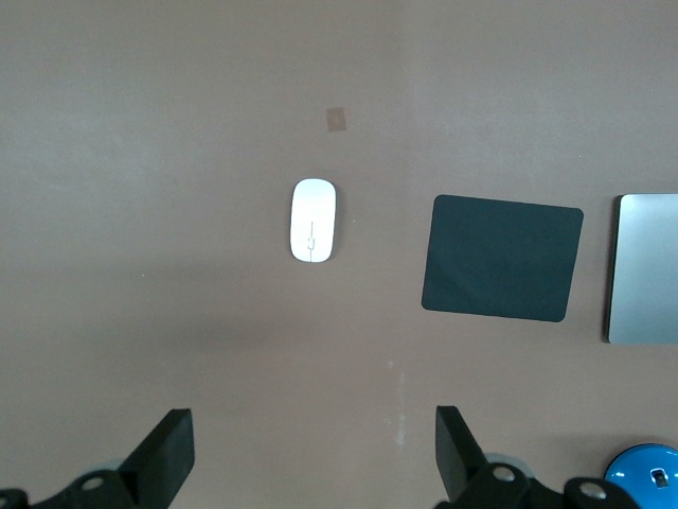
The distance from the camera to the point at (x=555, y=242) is 56.6 centimetres.
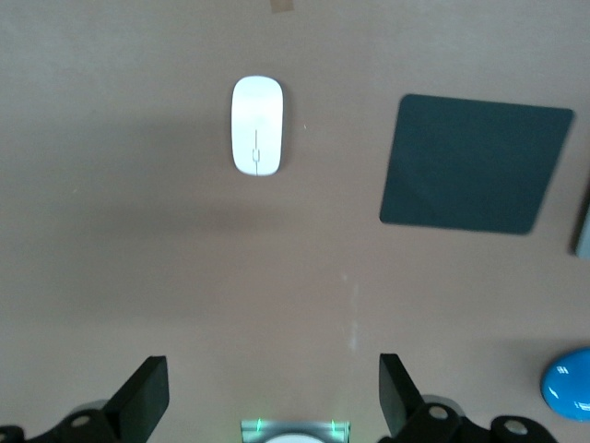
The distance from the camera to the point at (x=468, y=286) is 50.9 centimetres.
